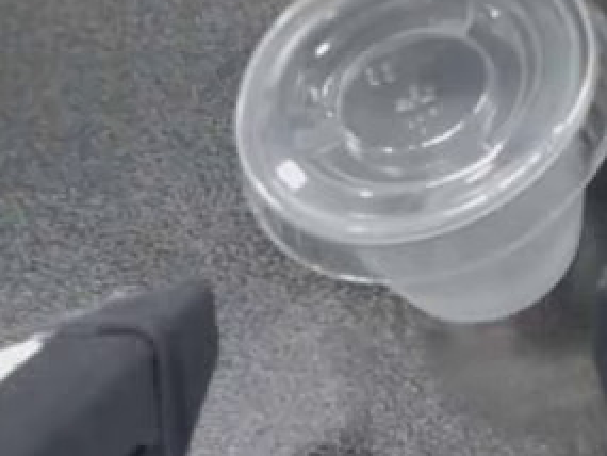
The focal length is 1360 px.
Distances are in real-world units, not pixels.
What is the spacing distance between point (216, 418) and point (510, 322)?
4.0 cm

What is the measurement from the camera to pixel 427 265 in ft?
0.477

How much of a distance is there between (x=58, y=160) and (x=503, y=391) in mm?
86

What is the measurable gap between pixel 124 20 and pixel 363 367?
3.31 inches

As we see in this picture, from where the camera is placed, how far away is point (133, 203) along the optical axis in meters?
0.204

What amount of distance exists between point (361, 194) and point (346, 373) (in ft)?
0.119

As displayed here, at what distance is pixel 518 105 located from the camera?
145 millimetres

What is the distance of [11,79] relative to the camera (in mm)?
230

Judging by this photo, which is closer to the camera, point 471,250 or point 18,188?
point 471,250

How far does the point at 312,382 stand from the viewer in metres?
0.175

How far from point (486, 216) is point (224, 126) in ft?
0.244

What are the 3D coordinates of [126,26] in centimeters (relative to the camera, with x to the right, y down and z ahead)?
(-2.9, -3.3, 22.7)

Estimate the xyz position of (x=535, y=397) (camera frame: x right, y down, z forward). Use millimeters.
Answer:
(28, 21, 163)

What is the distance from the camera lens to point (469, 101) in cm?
14.8

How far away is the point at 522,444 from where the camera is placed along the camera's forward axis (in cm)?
16.0

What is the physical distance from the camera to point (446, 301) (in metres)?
0.165

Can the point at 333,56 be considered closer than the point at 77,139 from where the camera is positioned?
Yes

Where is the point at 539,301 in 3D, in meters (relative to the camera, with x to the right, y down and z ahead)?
(0.030, 0.009, 0.170)

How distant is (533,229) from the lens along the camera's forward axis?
14.7cm

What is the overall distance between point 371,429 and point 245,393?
0.062 feet
